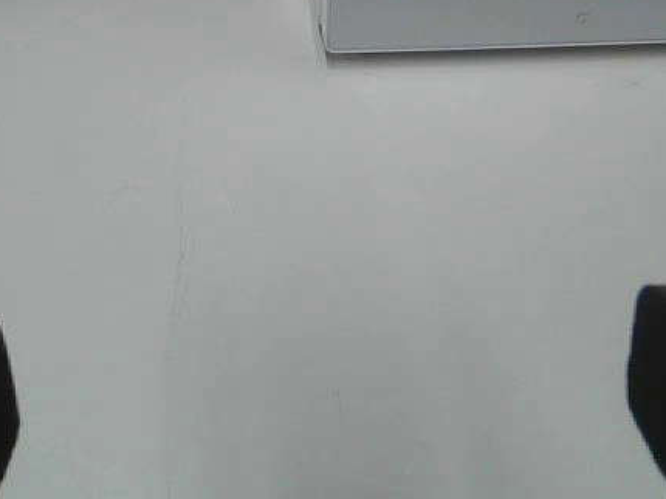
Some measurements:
[INFO] point (617, 419) z distance from camera: 38.2 cm
[INFO] point (197, 188) to point (634, 287) straight line: 25.4 cm
[INFO] point (384, 236) range from camera: 44.0 cm
[INFO] lens-to-point (39, 329) distance: 40.1 cm
[INFO] lens-to-point (387, 335) distance: 40.4 cm
